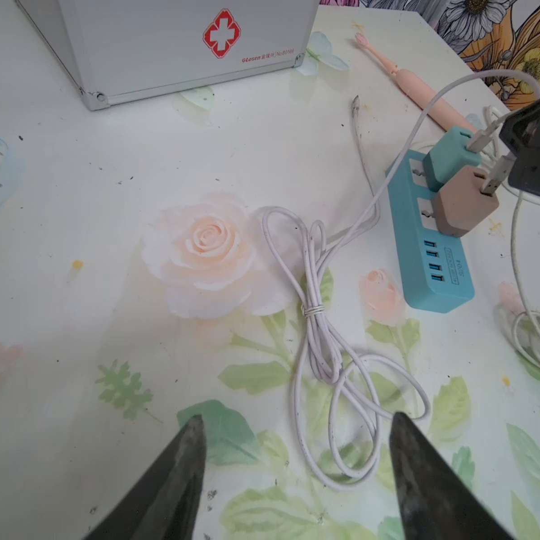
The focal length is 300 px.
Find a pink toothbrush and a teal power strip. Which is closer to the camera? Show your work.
Pink toothbrush: at (444, 115), depth ≈ 41.9 cm
Teal power strip: at (433, 261), depth ≈ 26.5 cm
Comparison: 26.5 < 41.9
Closer to the camera: teal power strip
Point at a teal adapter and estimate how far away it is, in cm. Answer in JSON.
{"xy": [447, 156], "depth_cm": 28.5}
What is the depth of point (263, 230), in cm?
26.2
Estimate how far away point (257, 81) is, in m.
0.351
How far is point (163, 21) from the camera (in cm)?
24.4
